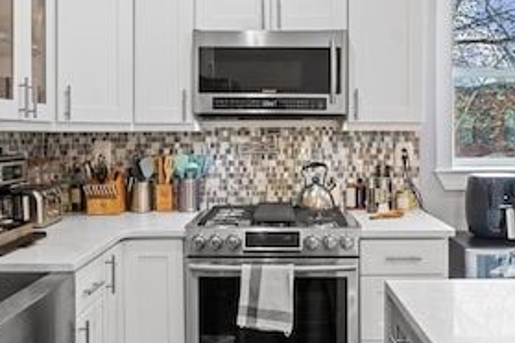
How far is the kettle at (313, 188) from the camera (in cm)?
329.1
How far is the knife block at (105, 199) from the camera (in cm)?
336.1
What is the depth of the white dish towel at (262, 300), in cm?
277.0
